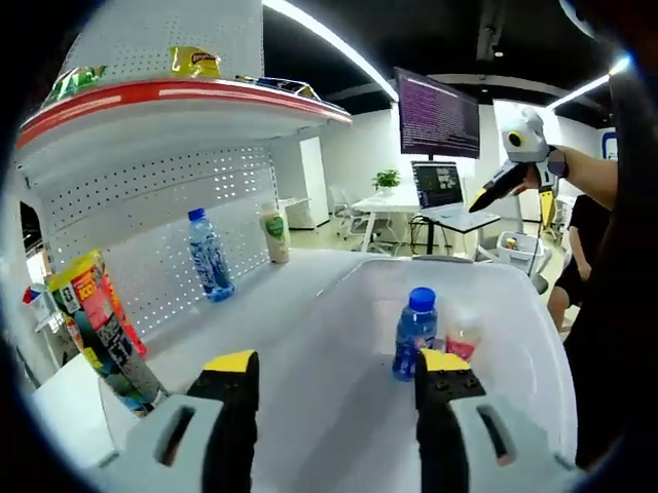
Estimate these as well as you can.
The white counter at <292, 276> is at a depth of 0.51 m.
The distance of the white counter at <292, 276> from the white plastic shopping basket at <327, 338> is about 0.25 m.
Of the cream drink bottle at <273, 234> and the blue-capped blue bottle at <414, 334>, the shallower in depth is the blue-capped blue bottle.
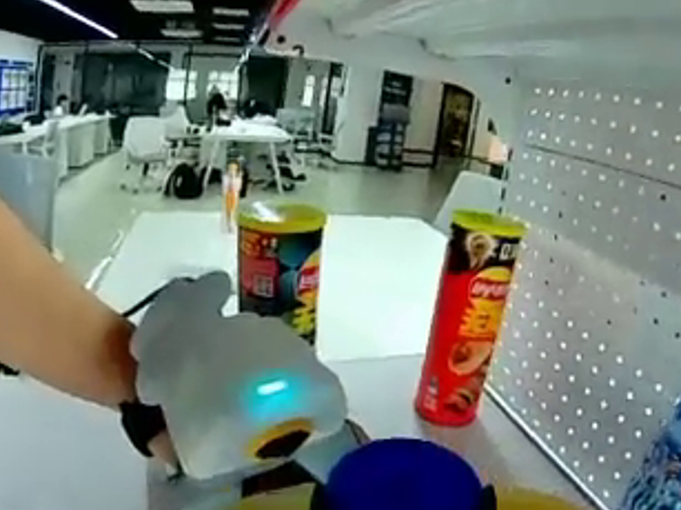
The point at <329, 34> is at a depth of 0.41 m.
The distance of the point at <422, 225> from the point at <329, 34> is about 1.58 m.
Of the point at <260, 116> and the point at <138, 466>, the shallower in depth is the point at <138, 466>.
